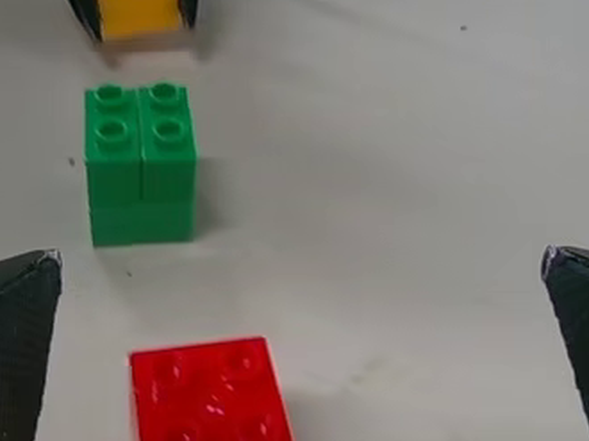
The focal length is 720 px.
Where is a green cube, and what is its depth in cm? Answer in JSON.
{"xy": [113, 159], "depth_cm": 19.2}
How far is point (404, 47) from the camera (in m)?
0.305
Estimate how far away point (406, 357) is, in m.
0.203
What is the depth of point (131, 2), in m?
0.264
